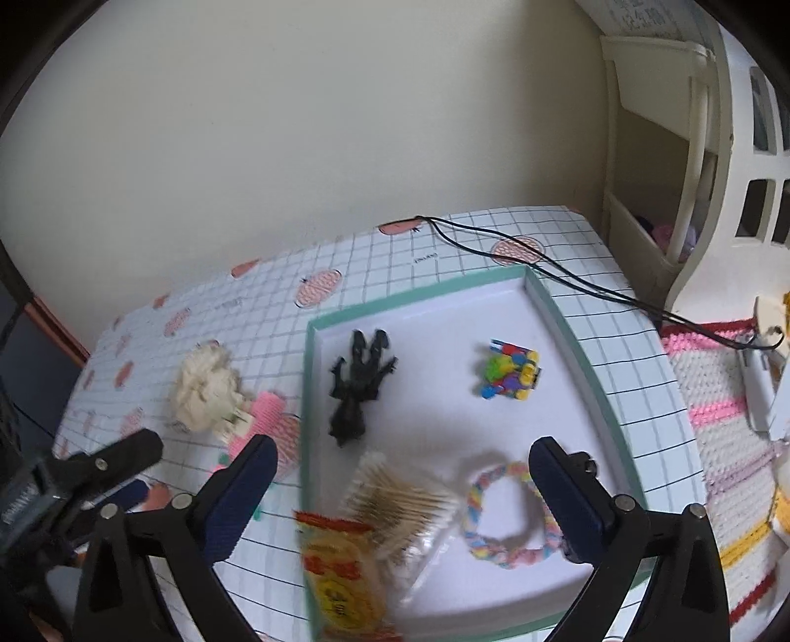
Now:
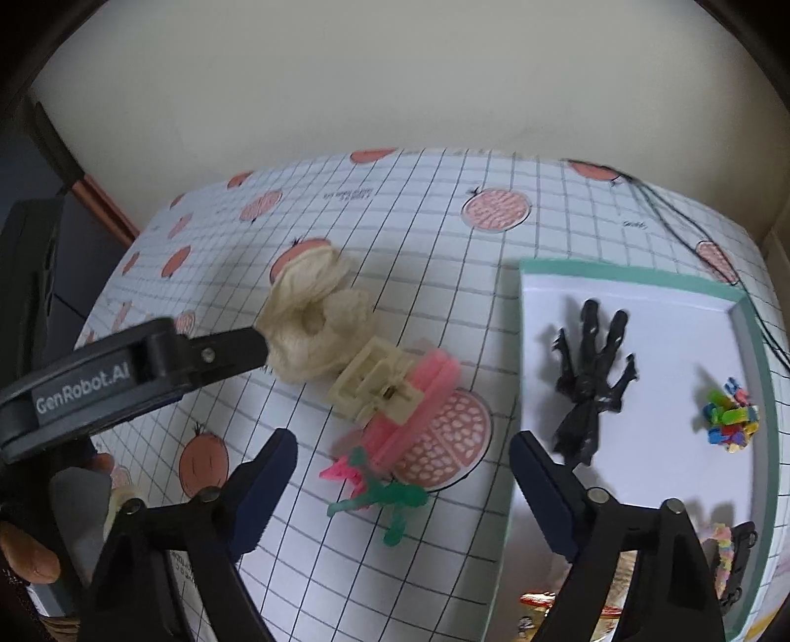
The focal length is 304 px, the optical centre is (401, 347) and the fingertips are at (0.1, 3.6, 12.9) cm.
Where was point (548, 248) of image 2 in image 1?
[348, 305]
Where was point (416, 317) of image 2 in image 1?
[262, 378]
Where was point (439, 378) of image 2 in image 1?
[264, 408]
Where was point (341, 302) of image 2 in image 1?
[216, 378]
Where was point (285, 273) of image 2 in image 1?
[185, 367]
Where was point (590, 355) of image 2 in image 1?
[356, 368]
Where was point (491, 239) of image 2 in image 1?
[310, 312]
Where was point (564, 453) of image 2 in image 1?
[336, 435]
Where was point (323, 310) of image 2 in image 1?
[208, 386]
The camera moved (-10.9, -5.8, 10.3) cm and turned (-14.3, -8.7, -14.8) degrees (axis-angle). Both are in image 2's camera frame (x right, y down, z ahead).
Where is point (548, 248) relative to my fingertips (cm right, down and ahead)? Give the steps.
Match in image 1: (348, 305)
Lens distortion: too large to triangulate
Depth by eye ≈ 22.4 cm
Right of the camera ≈ 12.4 cm
Down from the camera ≈ -8.3 cm
Offset = (right, down, depth) − fingertips = (12.4, -8.3, 22.4) − (0.1, 3.6, 12.9) = (12.3, -11.9, 9.5) cm
If I closed now, would that point be between the fingertips? no
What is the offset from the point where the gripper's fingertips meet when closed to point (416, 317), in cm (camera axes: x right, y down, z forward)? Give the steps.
Match in image 1: (262, 378)
Lens distortion: too large to triangulate
Depth by eye ≈ 22.3 cm
Right of the camera = (x − centre x) × depth / focal length = (416 − 401) × 22.3 / 304 = 1.1 cm
Down from the camera = (y − centre y) × depth / focal length = (317 − 347) × 22.3 / 304 = -2.2 cm
Offset = (right, down, depth) − fingertips = (1.1, -2.2, 22.3) − (0.1, 3.6, 12.9) = (1.0, -5.8, 9.4) cm
If I closed now, would that point be between the fingertips? no
